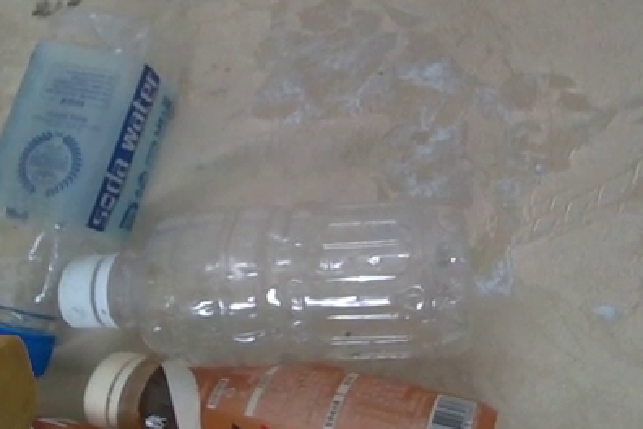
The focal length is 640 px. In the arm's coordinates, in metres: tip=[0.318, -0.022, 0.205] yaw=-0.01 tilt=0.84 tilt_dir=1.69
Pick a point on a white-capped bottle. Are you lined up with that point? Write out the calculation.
White-capped bottle: at (335, 283)
Spot straight below the gripper: (409, 375)
Gap right in the picture ~ -0.023 m
Gap up in the picture ~ 0.031 m
Picture right, in the arm's axes = (cos(yaw), sin(yaw)) = (cos(-0.01), sin(-0.01)) = (1.000, -0.010)
Picture up, in the arm's axes = (-sin(yaw), cos(yaw)) = (0.010, 1.000)
Move = gap right * picture right + gap up * picture up = -0.023 * (1.000, -0.010) + 0.031 * (0.010, 1.000) = (-0.023, 0.031) m
Goal = tip + move = (0.318, -0.022) + (-0.023, 0.031) = (0.295, 0.009) m
Distance to move = sqrt((-0.023)**2 + 0.031**2) = 0.039 m
Lined up (within 0.02 m)? 0.039 >= 0.02, so no
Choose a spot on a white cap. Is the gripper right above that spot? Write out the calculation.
White cap: at (85, 275)
Spot straight below the gripper: (409, 375)
Gap right in the picture ~ -0.128 m
Gap up in the picture ~ 0.038 m
Picture right, in the arm's axes = (cos(yaw), sin(yaw)) = (cos(-0.01), sin(-0.01)) = (1.000, -0.010)
Picture up, in the arm's axes = (-sin(yaw), cos(yaw)) = (0.010, 1.000)
Move = gap right * picture right + gap up * picture up = -0.128 * (1.000, -0.010) + 0.038 * (0.010, 1.000) = (-0.128, 0.039) m
Goal = tip + move = (0.318, -0.022) + (-0.128, 0.039) = (0.190, 0.017) m
Distance to move = sqrt((-0.128)**2 + 0.039**2) = 0.134 m
Lined up (within 0.02 m)? 0.134 >= 0.02, so no
